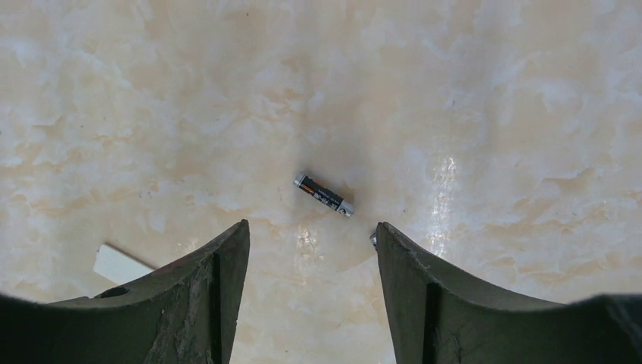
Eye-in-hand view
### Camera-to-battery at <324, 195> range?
I'd say 0.210 meters.

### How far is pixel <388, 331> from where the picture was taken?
Pixel <388, 331> sits about 0.226 meters away.

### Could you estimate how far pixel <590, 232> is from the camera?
Maybe 0.202 meters.

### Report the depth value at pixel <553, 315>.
Approximately 0.042 meters.

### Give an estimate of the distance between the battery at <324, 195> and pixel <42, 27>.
I get 0.226 meters.

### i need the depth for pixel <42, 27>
Roughly 0.223 meters from the viewpoint.

